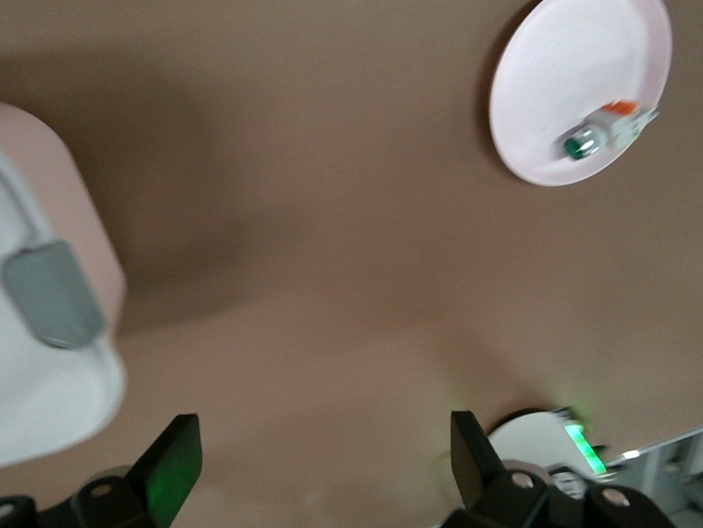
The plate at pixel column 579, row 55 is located 0.41 m from the end effector's fingertips.
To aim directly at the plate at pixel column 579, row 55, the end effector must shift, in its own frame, up.
